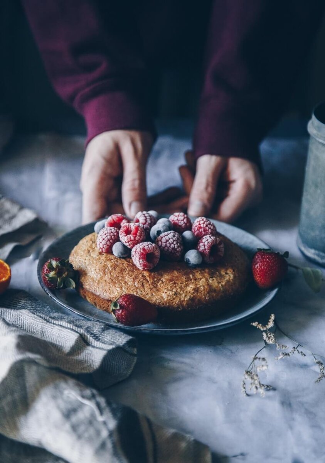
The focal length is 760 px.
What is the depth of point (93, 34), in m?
0.884
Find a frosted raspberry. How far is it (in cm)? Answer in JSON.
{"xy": [170, 245], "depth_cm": 67.9}
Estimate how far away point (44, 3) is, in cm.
89.0
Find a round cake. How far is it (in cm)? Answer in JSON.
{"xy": [163, 281], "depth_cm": 66.6}
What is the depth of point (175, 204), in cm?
86.5
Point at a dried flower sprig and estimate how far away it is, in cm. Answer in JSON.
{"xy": [255, 376], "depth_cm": 60.8}
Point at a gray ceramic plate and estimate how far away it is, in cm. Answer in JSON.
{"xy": [211, 324], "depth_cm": 63.7}
